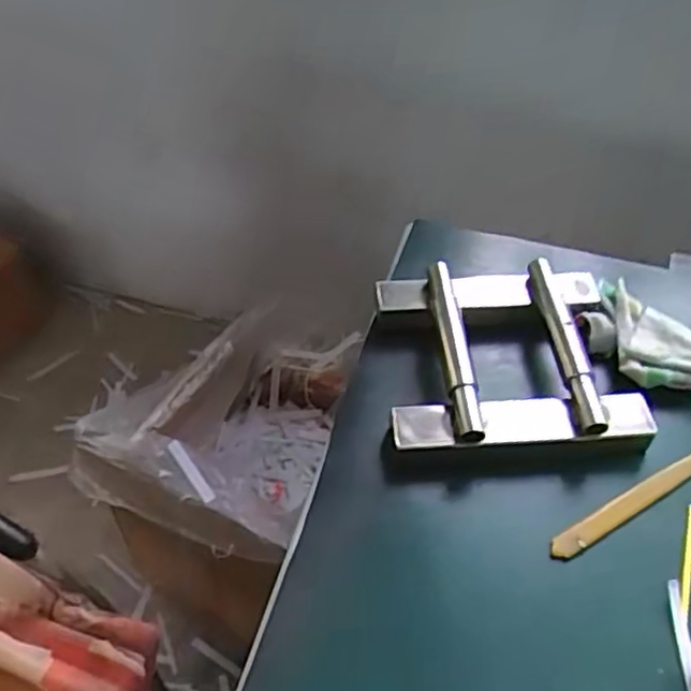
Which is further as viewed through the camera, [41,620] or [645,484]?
[41,620]

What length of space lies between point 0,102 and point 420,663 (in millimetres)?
1187

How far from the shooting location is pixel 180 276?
1600mm

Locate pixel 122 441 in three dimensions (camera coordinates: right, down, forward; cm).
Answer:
(-28.1, 12.1, 91.8)

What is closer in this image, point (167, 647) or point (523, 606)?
point (523, 606)

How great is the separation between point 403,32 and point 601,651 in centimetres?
75.6

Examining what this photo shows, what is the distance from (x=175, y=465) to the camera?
895 millimetres

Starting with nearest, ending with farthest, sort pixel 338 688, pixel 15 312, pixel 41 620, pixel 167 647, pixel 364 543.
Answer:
pixel 338 688 → pixel 364 543 → pixel 41 620 → pixel 167 647 → pixel 15 312

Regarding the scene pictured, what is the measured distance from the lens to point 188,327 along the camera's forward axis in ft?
5.14

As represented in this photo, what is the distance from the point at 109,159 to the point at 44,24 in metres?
0.36

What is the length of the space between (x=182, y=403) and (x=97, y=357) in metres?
0.62

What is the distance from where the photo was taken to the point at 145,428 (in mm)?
943

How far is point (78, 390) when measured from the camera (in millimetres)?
1534

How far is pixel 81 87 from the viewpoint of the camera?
1.20 metres

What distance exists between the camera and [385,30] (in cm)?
92.3

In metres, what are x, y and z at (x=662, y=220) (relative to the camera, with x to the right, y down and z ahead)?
(0.555, -0.219, 1.275)

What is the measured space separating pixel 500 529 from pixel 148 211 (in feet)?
3.82

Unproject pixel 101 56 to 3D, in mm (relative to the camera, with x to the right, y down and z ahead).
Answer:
(-370, -438, 1104)

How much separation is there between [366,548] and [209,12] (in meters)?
0.70

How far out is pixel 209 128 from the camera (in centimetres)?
126.8

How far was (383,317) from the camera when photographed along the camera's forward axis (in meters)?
0.64

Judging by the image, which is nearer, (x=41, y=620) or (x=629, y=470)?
(x=629, y=470)

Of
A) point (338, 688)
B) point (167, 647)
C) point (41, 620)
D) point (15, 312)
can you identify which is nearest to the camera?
point (338, 688)
